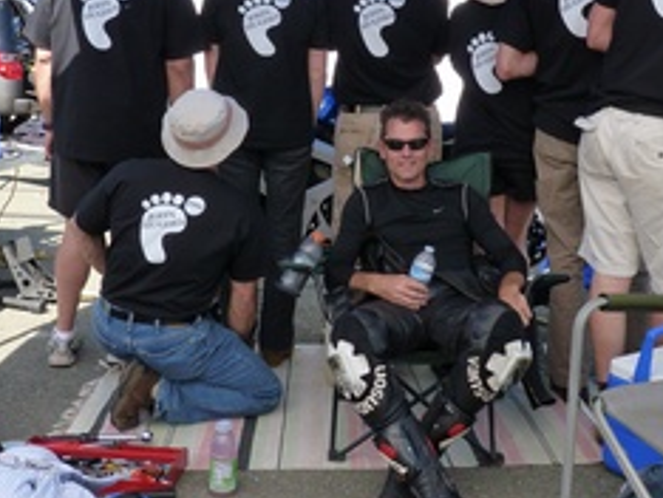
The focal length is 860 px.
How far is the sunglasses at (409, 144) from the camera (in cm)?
274.0
